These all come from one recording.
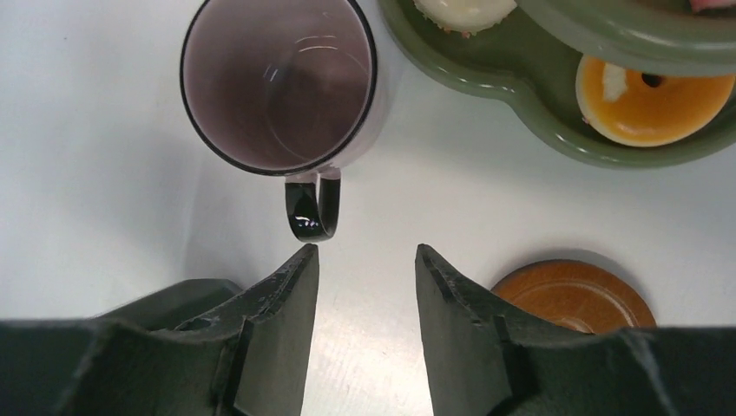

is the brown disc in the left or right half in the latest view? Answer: right
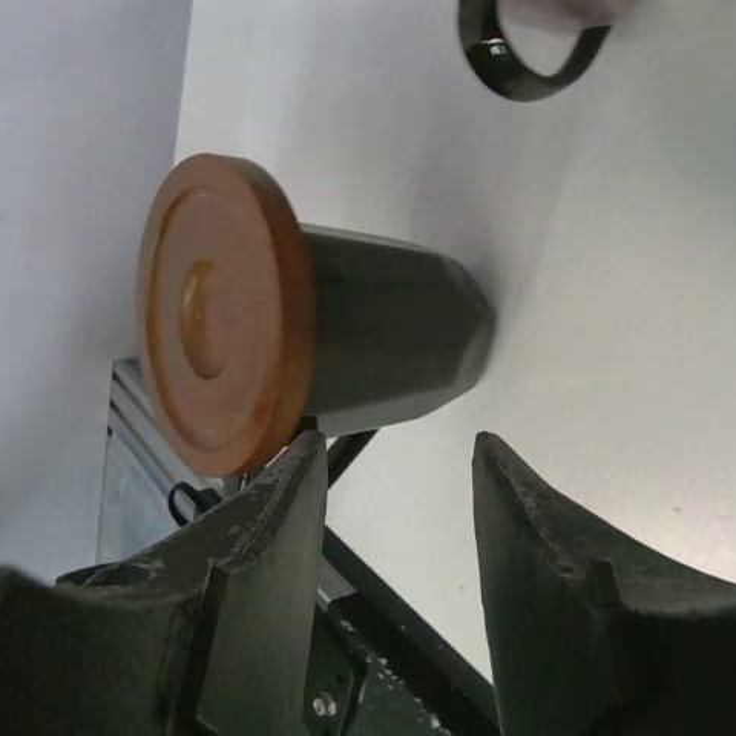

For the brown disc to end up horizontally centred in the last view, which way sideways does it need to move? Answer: right
